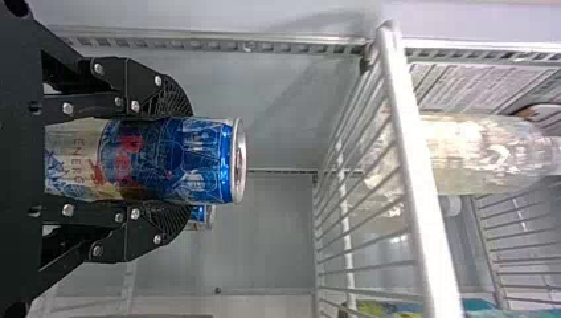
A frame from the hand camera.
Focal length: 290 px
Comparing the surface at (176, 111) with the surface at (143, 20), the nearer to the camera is the surface at (176, 111).
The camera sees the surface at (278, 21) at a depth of 207 millimeters.
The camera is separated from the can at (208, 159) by 149 millimeters.
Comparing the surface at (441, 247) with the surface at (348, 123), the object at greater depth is the surface at (348, 123).
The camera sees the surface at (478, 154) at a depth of 190 millimeters.
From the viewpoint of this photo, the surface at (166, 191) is 151 millimeters away.
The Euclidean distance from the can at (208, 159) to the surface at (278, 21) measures 120 millimeters.
